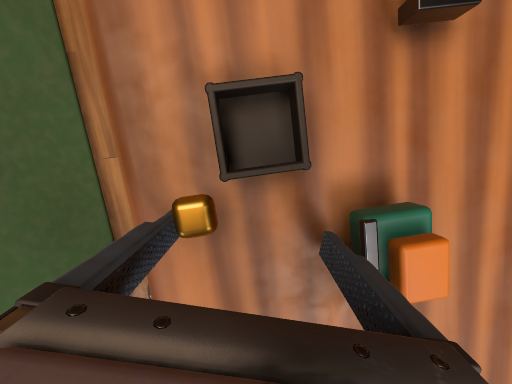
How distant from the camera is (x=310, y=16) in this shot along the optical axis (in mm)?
185

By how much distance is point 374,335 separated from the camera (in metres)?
0.072

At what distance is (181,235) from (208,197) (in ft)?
0.104

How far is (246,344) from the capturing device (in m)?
0.060

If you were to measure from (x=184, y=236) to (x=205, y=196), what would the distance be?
1.22 inches

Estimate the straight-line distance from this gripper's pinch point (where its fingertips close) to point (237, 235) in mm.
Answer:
17

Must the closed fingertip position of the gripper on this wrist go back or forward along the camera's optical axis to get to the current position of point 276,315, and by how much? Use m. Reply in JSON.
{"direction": "forward", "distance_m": 0.021}

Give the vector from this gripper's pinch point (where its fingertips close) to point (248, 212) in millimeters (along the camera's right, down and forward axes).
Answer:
(-5, -18, 2)

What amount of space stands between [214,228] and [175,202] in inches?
1.25

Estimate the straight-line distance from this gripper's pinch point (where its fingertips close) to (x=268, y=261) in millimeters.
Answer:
36

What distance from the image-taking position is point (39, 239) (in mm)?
1031

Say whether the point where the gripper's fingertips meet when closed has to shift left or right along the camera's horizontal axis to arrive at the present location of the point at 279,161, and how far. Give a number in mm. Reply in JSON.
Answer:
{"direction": "right", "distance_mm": 23}

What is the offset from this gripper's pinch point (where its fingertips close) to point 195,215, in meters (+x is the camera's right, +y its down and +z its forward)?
(-0.038, -0.021, -0.058)

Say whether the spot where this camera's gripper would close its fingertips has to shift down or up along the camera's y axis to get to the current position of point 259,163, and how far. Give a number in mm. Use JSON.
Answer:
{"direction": "up", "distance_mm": 62}

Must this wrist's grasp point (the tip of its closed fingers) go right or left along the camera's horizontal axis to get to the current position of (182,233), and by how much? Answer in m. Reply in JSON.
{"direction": "left", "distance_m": 0.048}

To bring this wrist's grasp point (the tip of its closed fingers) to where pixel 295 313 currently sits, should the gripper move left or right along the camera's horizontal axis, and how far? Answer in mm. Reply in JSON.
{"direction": "right", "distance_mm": 43}

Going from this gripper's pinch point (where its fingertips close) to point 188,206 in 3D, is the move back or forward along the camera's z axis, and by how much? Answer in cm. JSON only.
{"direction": "back", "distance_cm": 5.9}

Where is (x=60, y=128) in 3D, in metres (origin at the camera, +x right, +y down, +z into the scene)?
(-0.856, -0.278, 0.963)

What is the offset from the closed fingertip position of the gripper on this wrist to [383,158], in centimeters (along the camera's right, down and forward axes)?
(12.3, -6.9, 0.3)

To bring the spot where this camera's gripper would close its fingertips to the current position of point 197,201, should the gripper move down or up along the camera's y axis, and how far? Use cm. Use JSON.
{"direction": "up", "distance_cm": 3.1}
